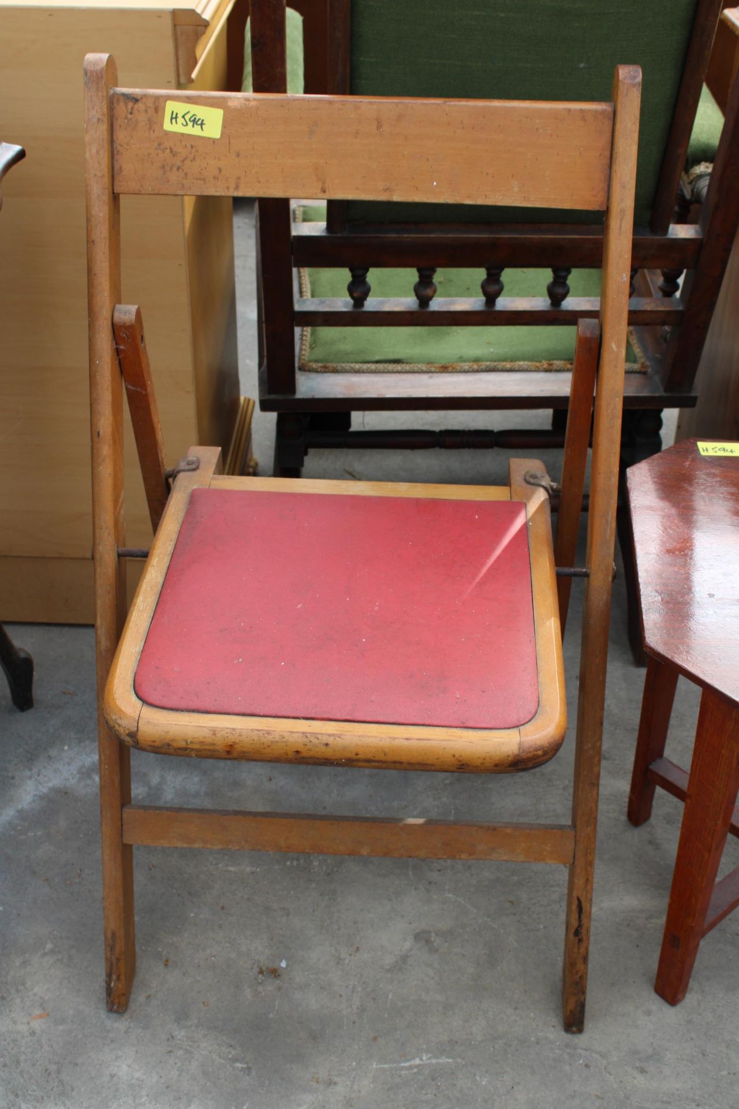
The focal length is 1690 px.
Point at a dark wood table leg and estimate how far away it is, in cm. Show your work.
Position in the image: (652, 735)
Opposite edges: (636, 824), (663, 662)
Apparent size = sqrt((663 - 636)**2 + (824 - 662)**2) = 164 px
Real size ~ 15.4 cm
Distance = focal length * real size / apparent size = 1690 * 15.4 / 164 = 158.7 cm
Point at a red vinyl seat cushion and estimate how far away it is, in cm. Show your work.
Position in the image: (347, 612)
Opposite edges: (157, 609), (533, 619)
Apparent size = sqrt((533 - 157)**2 + (619 - 609)**2) = 376 px
Real size ~ 30.2 cm
Distance = focal length * real size / apparent size = 1690 * 30.2 / 376 = 135.7 cm
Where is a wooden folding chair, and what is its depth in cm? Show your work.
Position in the image: (351, 554)
Opposite edges: (344, 853), (358, 101)
Apparent size = sqrt((358 - 344)**2 + (853 - 101)**2) = 752 px
Real size ~ 61.5 cm
Distance = focal length * real size / apparent size = 1690 * 61.5 / 752 = 138.2 cm
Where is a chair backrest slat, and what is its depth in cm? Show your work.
Position in the image: (364, 147)
Opposite edges: (115, 142), (607, 155)
Apparent size = sqrt((607 - 115)**2 + (155 - 142)**2) = 492 px
Real size ~ 40.2 cm
Distance = focal length * real size / apparent size = 1690 * 40.2 / 492 = 138.1 cm
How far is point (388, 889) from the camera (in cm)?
161.2
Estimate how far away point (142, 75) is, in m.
1.56
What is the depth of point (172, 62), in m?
1.55
